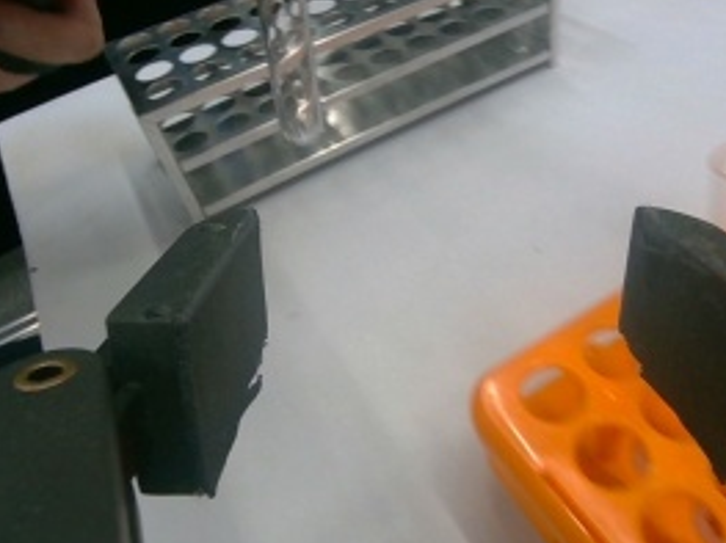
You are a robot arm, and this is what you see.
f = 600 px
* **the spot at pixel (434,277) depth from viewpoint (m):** 0.268
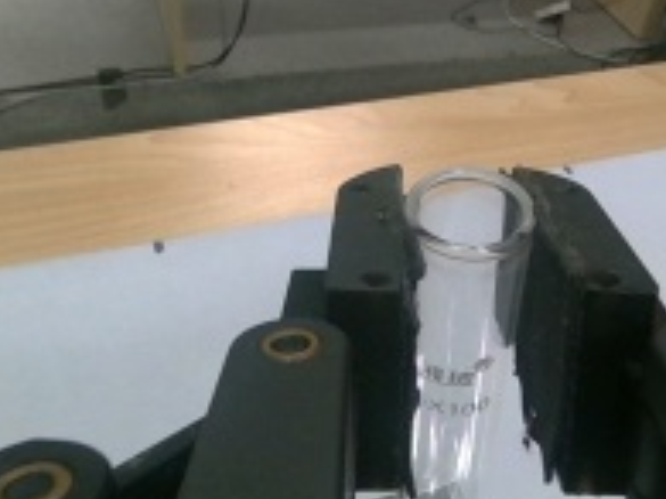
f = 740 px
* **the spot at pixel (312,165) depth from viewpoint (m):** 0.386
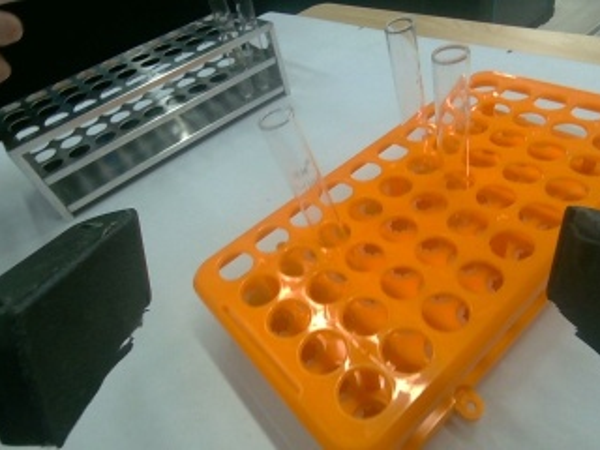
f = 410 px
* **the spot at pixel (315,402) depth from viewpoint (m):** 0.144
